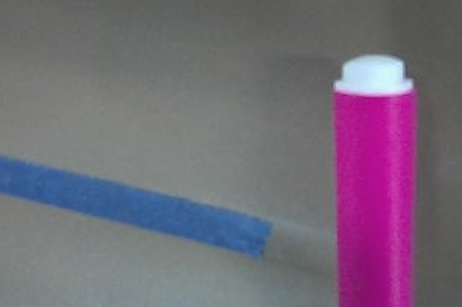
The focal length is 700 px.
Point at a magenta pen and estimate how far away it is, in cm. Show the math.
Pixel: (373, 91)
Edges: (339, 274), (411, 274)
Apparent size = 411 - 339 = 72 px
Actual size ≈ 1.4 cm
Depth = focal length × actual size / apparent size = 700 × 1.4 / 72 = 13.6 cm
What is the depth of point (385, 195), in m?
0.134
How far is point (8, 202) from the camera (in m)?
0.175
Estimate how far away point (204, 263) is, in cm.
17.2
